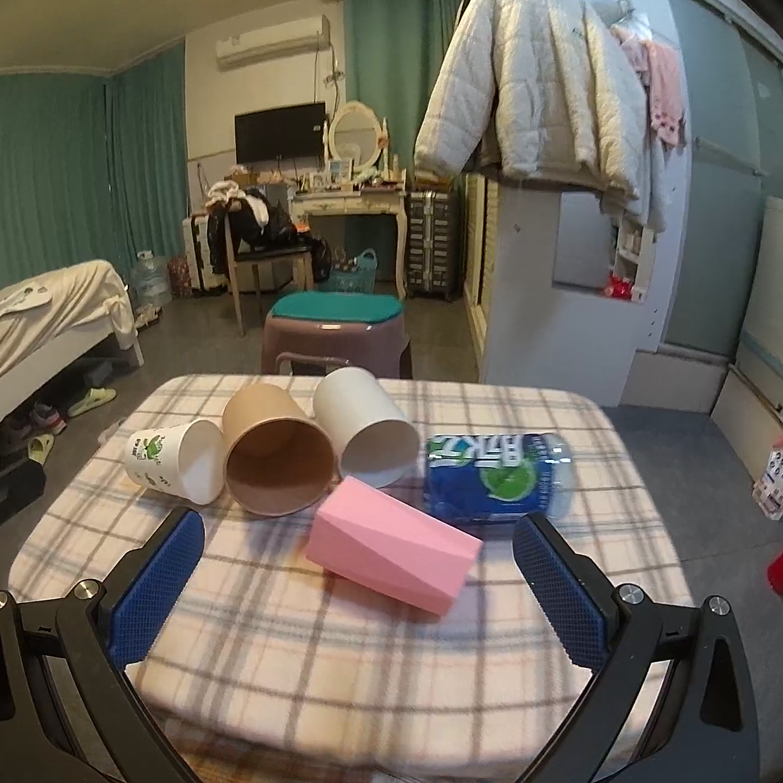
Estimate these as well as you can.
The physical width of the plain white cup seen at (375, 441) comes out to 0.061 m.
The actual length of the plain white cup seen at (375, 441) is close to 0.112 m.
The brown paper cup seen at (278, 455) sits 0.342 m from the camera.
